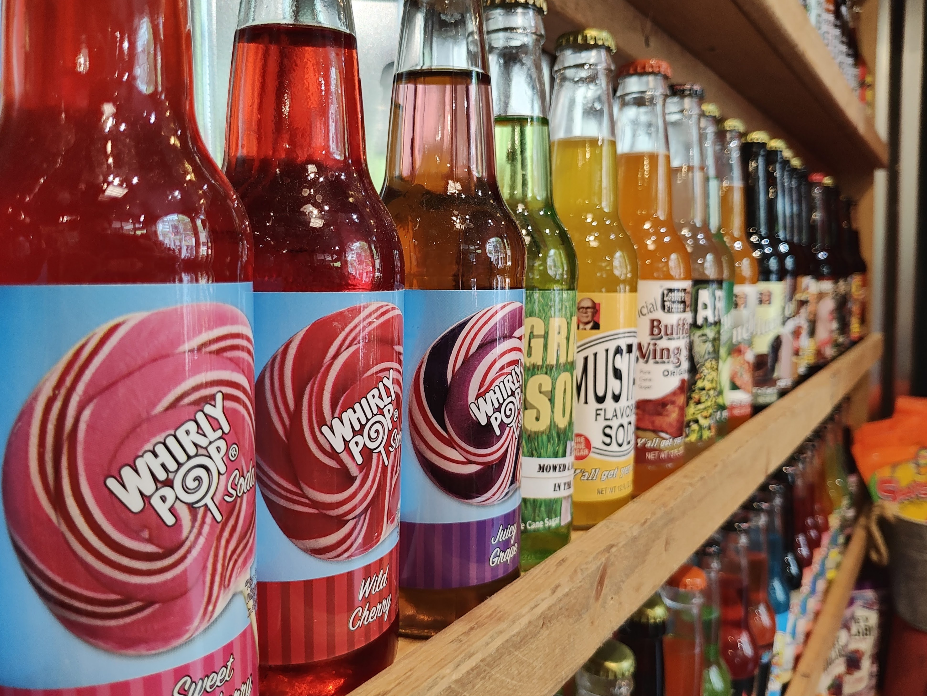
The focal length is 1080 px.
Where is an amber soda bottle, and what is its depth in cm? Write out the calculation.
Pixel: (652, 271)
Endpoints: (641, 63), (667, 475)
Size in pixels = sqrt((667 - 641)^2 + (475 - 63)^2) = 413 px
True size ≈ 22.8 cm
Depth = focal length * true size / size in pixels = 1080 * 22.8 / 413 = 59.6 cm
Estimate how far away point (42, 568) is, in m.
0.30
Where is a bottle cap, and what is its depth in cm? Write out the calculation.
Pixel: (588, 38)
Endpoints: (557, 37), (614, 39)
Size in pixels = sqrt((614 - 557)^2 + (39 - 37)^2) = 57 px
True size ≈ 2.7 cm
Depth = focal length * true size / size in pixels = 1080 * 2.7 / 57 = 51.2 cm
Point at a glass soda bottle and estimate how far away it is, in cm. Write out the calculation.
Pixel: (595, 274)
Endpoints: (580, 32), (610, 511)
Size in pixels = sqrt((610 - 580)^2 + (511 - 32)^2) = 480 px
True size ≈ 23.4 cm
Depth = focal length * true size / size in pixels = 1080 * 23.4 / 480 = 52.6 cm
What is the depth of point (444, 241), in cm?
41.2
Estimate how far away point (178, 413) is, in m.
0.31
